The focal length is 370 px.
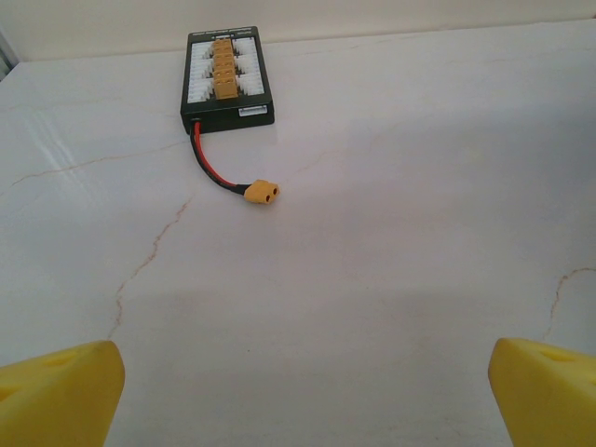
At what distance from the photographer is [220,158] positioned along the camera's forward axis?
0.825 ft

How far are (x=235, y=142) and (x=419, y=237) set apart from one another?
0.475ft

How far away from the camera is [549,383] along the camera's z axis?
7.2 centimetres

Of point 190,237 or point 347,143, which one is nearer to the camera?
point 190,237

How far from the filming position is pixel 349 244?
7.82 inches

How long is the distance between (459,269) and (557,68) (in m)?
0.244

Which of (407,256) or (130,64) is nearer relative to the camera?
(407,256)

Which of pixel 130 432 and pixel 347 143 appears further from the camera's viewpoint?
pixel 347 143

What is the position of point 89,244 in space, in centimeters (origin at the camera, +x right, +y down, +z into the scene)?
(-11.9, 1.2, 20.7)

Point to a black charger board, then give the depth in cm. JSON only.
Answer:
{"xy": [225, 79], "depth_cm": 27.5}

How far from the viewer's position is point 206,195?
0.750 ft

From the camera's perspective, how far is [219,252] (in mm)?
199

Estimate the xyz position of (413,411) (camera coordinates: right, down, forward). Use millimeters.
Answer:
(45, 74, 143)

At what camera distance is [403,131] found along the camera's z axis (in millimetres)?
261

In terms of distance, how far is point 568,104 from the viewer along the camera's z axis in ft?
0.900

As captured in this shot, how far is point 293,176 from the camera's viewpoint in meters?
0.236

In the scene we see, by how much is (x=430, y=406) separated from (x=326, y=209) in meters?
0.114

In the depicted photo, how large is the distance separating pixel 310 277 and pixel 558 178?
0.168 meters
